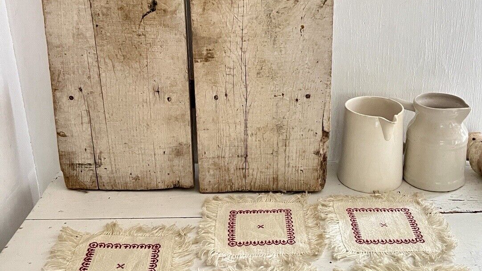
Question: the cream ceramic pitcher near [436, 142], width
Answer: ~7.6cm.

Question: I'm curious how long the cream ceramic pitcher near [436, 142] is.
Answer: ~12.3cm.

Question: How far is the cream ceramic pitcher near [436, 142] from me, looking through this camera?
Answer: ~109.4cm.

